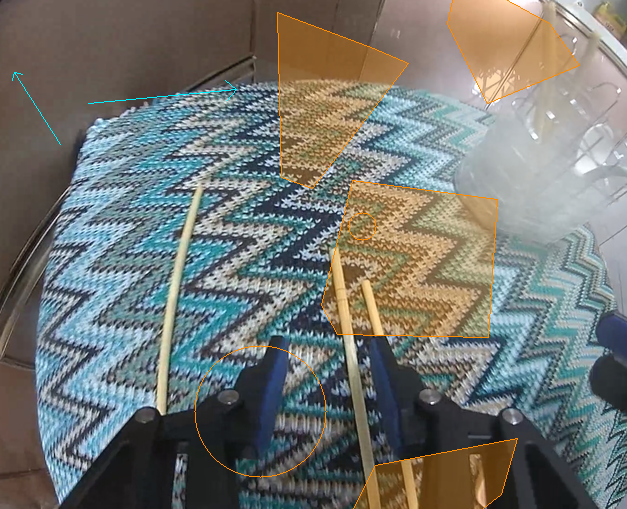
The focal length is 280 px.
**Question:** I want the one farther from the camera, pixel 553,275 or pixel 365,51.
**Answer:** pixel 365,51

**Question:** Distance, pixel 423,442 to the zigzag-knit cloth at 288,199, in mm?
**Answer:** 164

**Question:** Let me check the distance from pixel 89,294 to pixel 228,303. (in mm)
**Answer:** 103

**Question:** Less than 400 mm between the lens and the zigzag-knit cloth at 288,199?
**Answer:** yep

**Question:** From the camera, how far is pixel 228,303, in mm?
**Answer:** 155

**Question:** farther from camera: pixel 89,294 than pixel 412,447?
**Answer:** yep

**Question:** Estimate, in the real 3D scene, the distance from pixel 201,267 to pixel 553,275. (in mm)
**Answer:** 295

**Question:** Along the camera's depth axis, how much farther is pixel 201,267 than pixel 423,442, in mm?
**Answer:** 101

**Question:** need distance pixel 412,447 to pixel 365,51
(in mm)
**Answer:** 1045

